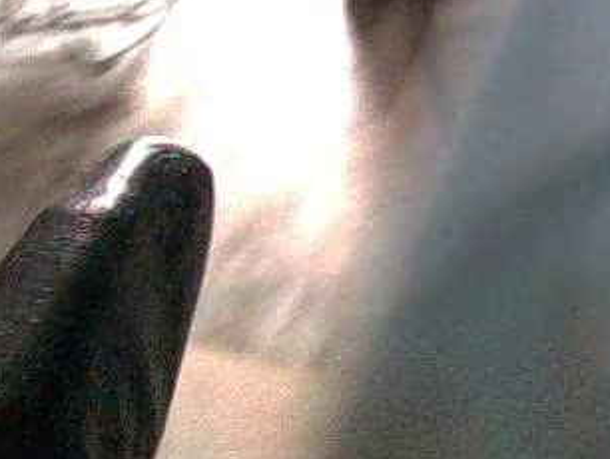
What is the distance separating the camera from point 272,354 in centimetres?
97.4

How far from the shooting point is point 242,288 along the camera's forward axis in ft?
3.402

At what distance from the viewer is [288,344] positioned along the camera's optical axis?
975mm

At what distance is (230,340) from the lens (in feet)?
3.280

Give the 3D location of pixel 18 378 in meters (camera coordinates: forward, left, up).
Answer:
(0.063, 0.020, -0.010)

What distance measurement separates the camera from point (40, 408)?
0.063 meters

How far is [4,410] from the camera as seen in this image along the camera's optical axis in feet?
0.201

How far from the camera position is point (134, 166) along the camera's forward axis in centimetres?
8.8

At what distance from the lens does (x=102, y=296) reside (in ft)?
0.232

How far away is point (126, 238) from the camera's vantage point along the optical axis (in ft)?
0.250
